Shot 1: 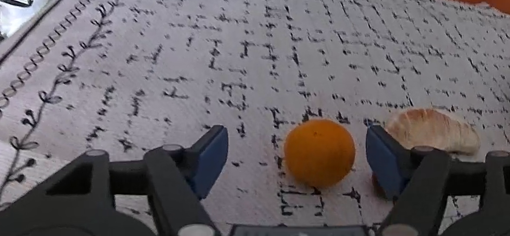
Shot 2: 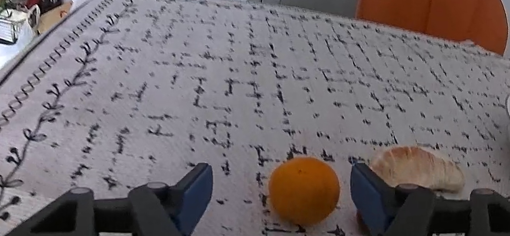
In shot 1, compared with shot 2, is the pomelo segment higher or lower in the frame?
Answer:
higher
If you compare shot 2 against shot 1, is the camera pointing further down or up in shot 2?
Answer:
up
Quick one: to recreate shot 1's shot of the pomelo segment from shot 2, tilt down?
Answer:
yes
